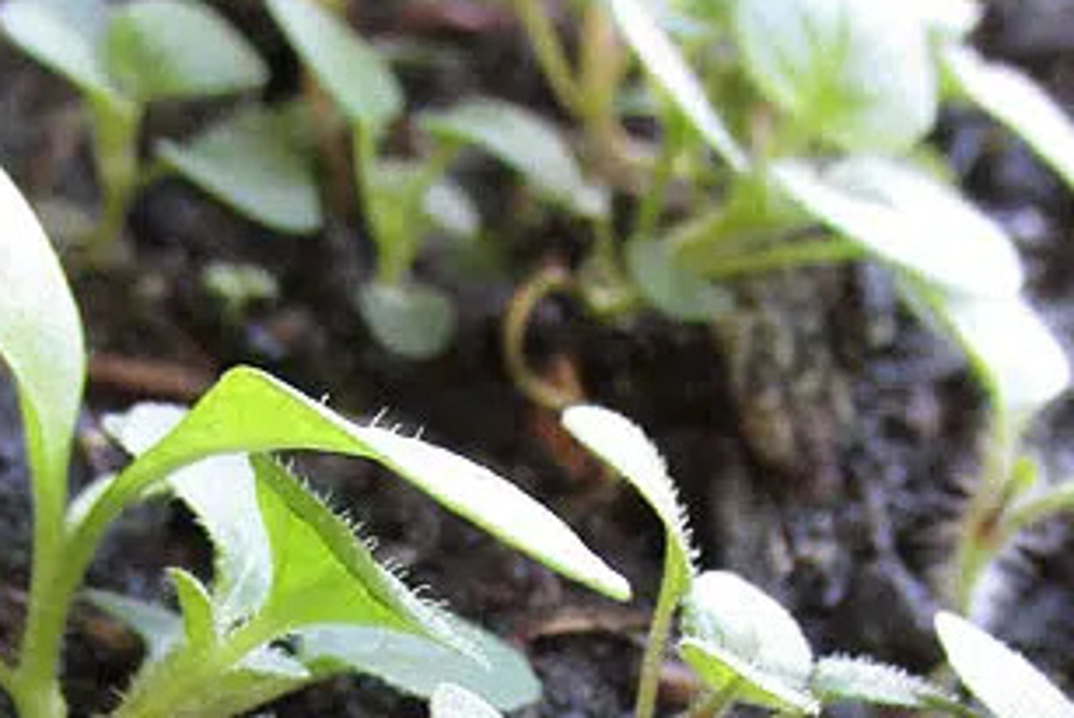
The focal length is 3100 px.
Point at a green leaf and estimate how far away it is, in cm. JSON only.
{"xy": [400, 453], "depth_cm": 10.3}
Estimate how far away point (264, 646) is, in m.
0.119
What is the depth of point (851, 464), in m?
0.156
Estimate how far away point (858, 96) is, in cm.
14.5
